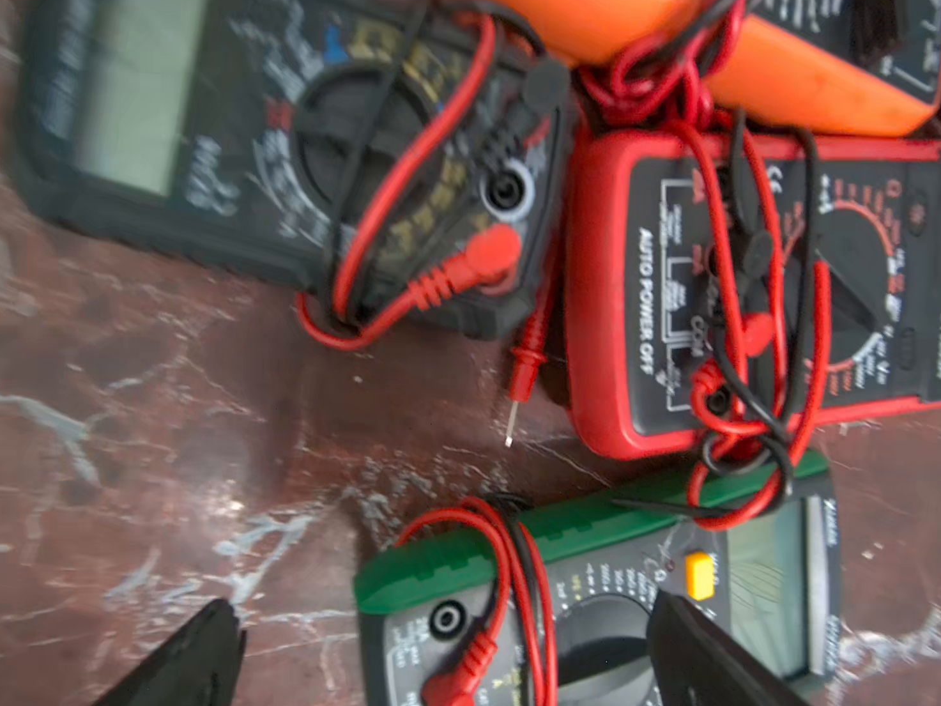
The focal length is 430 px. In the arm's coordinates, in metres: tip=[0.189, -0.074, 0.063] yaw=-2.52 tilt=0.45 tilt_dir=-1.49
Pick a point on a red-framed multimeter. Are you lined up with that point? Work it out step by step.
Red-framed multimeter: at (934, 220)
Spot straight below the gripper: (423, 554)
Error right in the image ~ 0.170 m
Error up in the image ~ 0.092 m
Image right, in the arm's axes = (cos(yaw), sin(yaw)) = (cos(-2.52), sin(-2.52)) = (-0.813, -0.582)
Image up, in the arm's axes = (-sin(yaw), cos(yaw)) = (0.582, -0.813)
Move = error right * image right + error up * image up = 0.170 * (-0.813, -0.582) + 0.092 * (0.582, -0.813) = (-0.085, -0.174) m
Goal = tip + move = (0.189, -0.074) + (-0.085, -0.174) = (0.104, -0.248) m
Distance to move = sqrt((-0.085)**2 + (-0.174)**2) = 0.194 m
Lined up (within 0.02 m)? 0.194 >= 0.02, so no
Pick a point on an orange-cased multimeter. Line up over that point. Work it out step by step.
Orange-cased multimeter: at (836, 66)
Spot straight below the gripper: (423, 554)
Error right in the image ~ 0.120 m
Error up in the image ~ 0.130 m
Image right, in the arm's axes = (cos(yaw), sin(yaw)) = (cos(-2.52), sin(-2.52)) = (-0.813, -0.582)
Image up, in the arm's axes = (-sin(yaw), cos(yaw)) = (0.582, -0.813)
Move = error right * image right + error up * image up = 0.120 * (-0.813, -0.582) + 0.130 * (0.582, -0.813) = (-0.022, -0.176) m
Goal = tip + move = (0.189, -0.074) + (-0.022, -0.176) = (0.167, -0.250) m
Distance to move = sqrt((-0.022)**2 + (-0.176)**2) = 0.177 m
Lined up to begin with (within 0.02 m)? 0.177 >= 0.02, so no
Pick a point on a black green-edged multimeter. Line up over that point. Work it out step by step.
Black green-edged multimeter: at (759, 577)
Spot straight below the gripper: (423, 554)
Error right in the image ~ 0.119 m
Error up in the image ~ -0.021 m
Image right, in the arm's axes = (cos(yaw), sin(yaw)) = (cos(-2.52), sin(-2.52)) = (-0.813, -0.582)
Image up, in the arm's axes = (-sin(yaw), cos(yaw)) = (0.582, -0.813)
Move = error right * image right + error up * image up = 0.119 * (-0.813, -0.582) + (-0.021) * (0.582, -0.813) = (-0.109, -0.052) m
Goal = tip + move = (0.189, -0.074) + (-0.109, -0.052) = (0.080, -0.126) m
Distance to move = sqrt((-0.109)**2 + (-0.052)**2) = 0.121 m
Lined up to begin with (within 0.02 m)? 0.121 >= 0.02, so no
